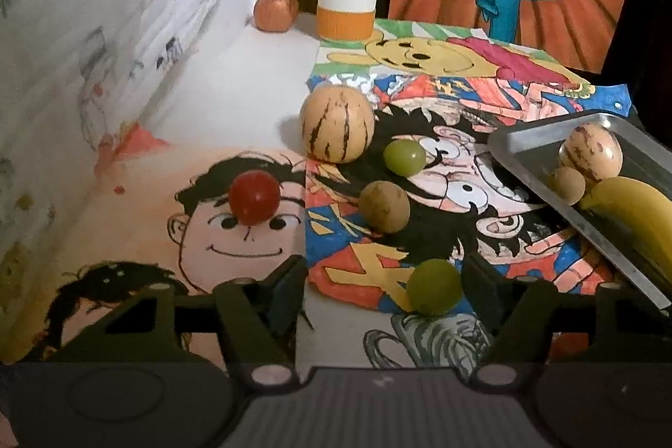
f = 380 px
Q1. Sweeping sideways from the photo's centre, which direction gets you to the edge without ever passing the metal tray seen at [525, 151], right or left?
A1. left

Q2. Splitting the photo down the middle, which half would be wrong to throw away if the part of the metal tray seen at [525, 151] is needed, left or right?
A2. right

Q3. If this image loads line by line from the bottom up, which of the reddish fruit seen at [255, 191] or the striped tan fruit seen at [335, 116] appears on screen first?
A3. the reddish fruit

